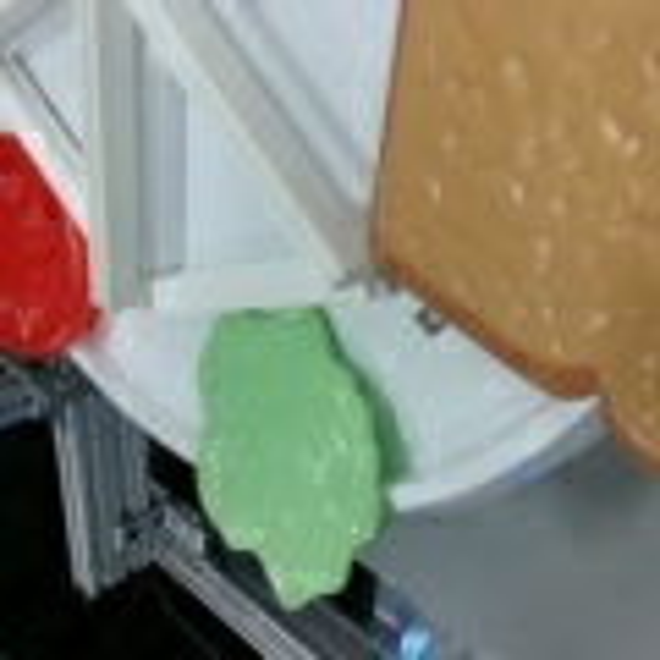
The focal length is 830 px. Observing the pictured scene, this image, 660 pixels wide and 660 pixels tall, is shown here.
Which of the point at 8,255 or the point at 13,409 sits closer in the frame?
the point at 8,255

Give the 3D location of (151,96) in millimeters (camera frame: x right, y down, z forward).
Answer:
(-46, -59, 190)

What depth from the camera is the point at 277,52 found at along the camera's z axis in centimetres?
16.3

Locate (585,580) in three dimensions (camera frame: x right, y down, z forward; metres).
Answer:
(0.074, 0.073, 0.272)

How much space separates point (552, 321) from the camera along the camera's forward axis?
119 mm

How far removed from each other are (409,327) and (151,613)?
129.9cm

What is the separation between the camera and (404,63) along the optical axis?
0.131 meters

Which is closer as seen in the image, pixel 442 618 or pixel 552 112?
pixel 552 112

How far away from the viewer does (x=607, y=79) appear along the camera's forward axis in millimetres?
102

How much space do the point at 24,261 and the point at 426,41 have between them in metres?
0.171

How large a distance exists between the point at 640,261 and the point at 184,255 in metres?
0.137

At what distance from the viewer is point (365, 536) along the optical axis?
180 mm

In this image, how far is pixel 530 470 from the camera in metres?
0.154

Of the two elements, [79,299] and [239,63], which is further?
[79,299]

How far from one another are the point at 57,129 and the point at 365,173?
4.56 inches

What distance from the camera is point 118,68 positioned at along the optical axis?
0.183 metres

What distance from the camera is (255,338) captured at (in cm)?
20.0

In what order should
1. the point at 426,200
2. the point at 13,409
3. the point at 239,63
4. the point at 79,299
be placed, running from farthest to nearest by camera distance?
the point at 13,409 > the point at 79,299 > the point at 239,63 > the point at 426,200

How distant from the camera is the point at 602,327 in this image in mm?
112

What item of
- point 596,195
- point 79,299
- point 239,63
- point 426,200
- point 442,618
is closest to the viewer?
point 596,195

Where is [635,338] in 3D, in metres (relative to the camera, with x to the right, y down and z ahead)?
(0.036, -0.002, 0.108)

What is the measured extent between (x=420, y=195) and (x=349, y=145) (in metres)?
0.030
